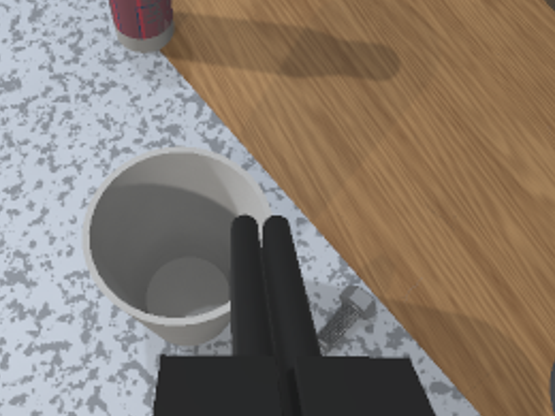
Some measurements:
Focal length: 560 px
The Euclidean distance from the gripper fingertips to the cup at column 171, row 240 is 20 cm.
Aiming the end effector at the bolt requires, in the camera image, a move down.
To be in line with the bolt, the fingertips should slide 7 cm to the right.
The side offset from the fingertips to the point at column 156, row 154 works out to 4 cm to the left.
